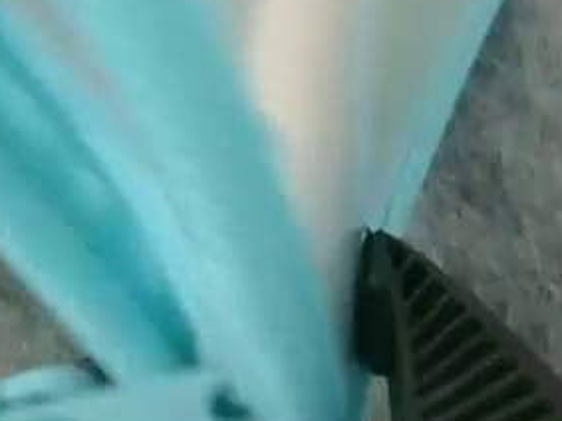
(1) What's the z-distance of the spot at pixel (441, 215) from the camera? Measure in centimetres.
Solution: 21.6cm
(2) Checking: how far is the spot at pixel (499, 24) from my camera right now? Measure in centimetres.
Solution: 22.8cm
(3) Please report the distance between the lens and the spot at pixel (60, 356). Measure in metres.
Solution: 0.198m
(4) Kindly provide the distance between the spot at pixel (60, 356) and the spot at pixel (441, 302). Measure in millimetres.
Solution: 109mm
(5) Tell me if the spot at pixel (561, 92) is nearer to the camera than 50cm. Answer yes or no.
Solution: Yes
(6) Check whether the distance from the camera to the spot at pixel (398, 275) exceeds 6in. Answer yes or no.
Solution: No
